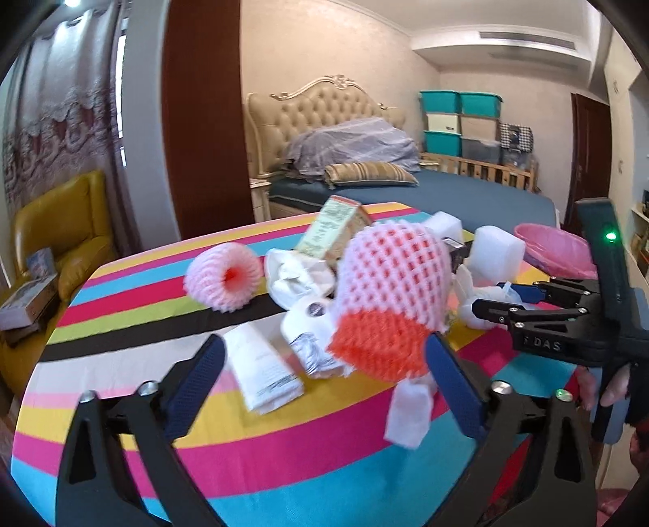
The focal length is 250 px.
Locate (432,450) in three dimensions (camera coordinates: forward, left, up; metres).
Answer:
(0.123, -0.070, -0.123)

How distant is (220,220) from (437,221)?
68.3 centimetres

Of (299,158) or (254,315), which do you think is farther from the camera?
(299,158)

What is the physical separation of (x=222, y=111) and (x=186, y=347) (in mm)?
741

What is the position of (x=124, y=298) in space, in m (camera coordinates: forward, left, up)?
(0.312, 0.335, -0.052)

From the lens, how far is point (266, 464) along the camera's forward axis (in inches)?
4.98

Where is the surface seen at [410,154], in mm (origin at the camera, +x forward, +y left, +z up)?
(2015, -752, 1024)

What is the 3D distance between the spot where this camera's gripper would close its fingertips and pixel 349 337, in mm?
22

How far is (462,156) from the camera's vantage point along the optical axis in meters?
2.792

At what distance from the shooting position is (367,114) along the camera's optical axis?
6.762 feet

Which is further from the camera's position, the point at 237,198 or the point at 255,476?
the point at 237,198

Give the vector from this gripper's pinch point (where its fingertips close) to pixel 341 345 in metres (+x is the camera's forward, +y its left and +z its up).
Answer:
(0.015, -0.009, -0.012)

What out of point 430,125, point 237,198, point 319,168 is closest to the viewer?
point 237,198

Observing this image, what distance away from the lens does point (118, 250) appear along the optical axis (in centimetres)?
128.8

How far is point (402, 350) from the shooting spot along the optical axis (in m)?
0.138

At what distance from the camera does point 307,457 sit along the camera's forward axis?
0.434 feet

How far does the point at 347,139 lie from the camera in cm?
173.0

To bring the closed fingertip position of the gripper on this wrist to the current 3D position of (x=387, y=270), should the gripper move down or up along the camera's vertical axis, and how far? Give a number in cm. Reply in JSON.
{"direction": "up", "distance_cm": 3.3}

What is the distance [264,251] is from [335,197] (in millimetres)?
177

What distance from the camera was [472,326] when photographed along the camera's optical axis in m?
0.209

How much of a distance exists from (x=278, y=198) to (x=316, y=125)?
692 millimetres

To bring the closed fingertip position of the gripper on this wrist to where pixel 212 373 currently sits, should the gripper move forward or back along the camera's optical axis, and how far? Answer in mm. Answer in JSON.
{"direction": "back", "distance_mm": 40}

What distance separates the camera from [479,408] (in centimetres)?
6.0

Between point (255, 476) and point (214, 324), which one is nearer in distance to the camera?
point (255, 476)

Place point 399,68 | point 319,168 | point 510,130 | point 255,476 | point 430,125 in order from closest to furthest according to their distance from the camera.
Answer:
point 255,476 → point 319,168 → point 510,130 → point 399,68 → point 430,125

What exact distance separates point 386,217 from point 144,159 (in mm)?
1424
